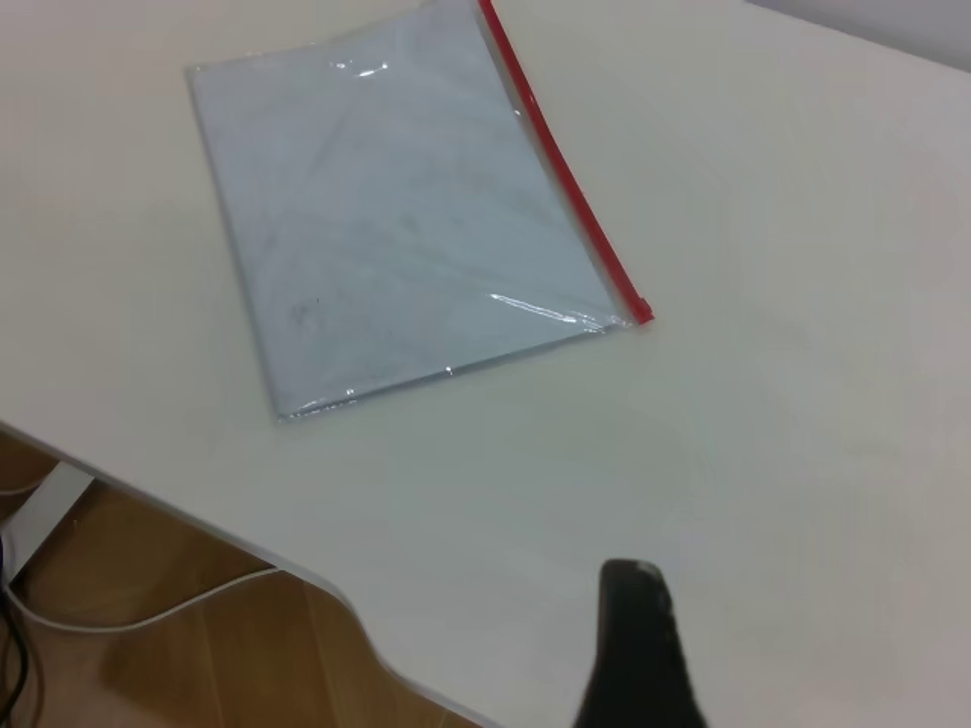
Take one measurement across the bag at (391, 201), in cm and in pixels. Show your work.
True size ≈ 23.0 cm
Opposite edges: (230, 245), (560, 156)
Size in pixels = sqrt((560 - 230)^2 + (245 - 156)^2) = 342 px
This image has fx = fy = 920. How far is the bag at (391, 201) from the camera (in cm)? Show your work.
Depth = focal length * true size / size in pixels = 920 * 23.0 / 342 = 61.9 cm
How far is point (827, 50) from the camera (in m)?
0.709
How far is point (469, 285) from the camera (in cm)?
58.0
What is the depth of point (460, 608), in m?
0.471
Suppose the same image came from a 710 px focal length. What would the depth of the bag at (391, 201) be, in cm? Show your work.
Depth = focal length * true size / size in pixels = 710 * 23.0 / 342 = 47.7 cm
